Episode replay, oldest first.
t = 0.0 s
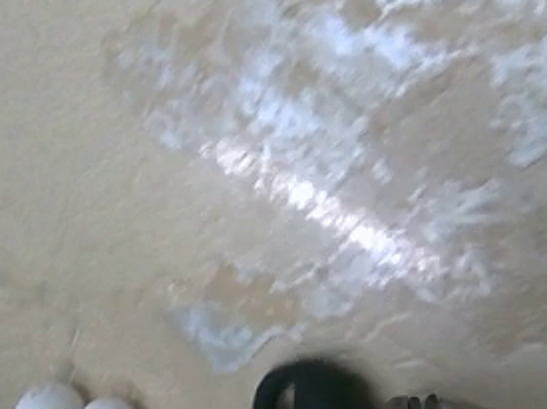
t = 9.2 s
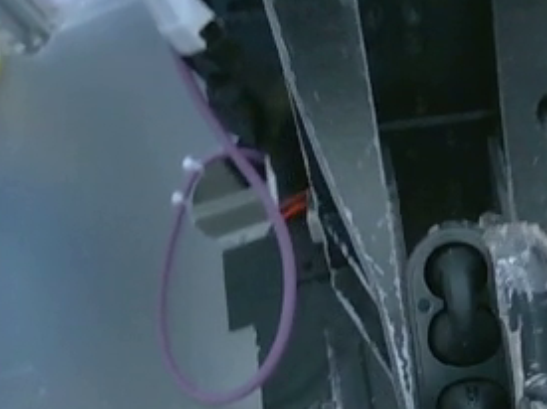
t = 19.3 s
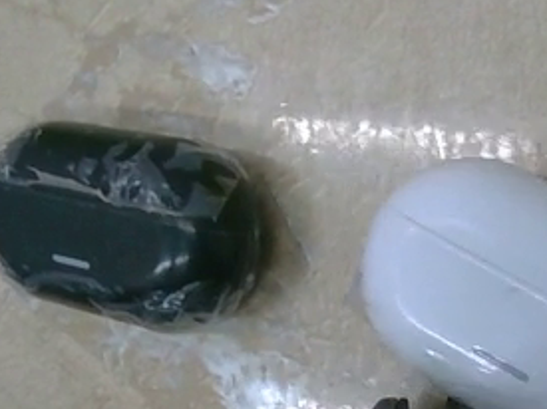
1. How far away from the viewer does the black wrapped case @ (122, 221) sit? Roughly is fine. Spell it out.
Sixteen centimetres.
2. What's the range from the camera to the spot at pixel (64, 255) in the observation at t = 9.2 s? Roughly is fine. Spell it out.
Sixty-three centimetres.
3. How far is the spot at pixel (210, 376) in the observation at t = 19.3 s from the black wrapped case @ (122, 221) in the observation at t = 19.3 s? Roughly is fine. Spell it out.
Four centimetres.
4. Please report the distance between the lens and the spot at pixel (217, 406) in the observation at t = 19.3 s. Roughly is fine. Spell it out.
Eighteen centimetres.
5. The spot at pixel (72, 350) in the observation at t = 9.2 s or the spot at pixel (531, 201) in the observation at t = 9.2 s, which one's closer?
The spot at pixel (531, 201) in the observation at t = 9.2 s.
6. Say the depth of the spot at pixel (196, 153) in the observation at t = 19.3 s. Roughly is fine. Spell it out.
Sixteen centimetres.
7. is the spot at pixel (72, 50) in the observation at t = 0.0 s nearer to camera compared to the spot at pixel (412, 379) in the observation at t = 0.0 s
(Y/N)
N.
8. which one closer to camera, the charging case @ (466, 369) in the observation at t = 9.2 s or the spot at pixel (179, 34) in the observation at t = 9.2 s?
The charging case @ (466, 369) in the observation at t = 9.2 s.
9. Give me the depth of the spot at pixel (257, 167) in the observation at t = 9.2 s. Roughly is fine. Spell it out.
Fifty-seven centimetres.
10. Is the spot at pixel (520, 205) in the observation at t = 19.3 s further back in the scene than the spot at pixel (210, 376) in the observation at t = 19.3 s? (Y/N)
N.
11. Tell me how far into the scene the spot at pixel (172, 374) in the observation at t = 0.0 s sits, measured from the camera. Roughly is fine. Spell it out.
Eighteen centimetres.
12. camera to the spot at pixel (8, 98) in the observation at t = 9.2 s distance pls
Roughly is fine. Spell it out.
Seventy-seven centimetres.
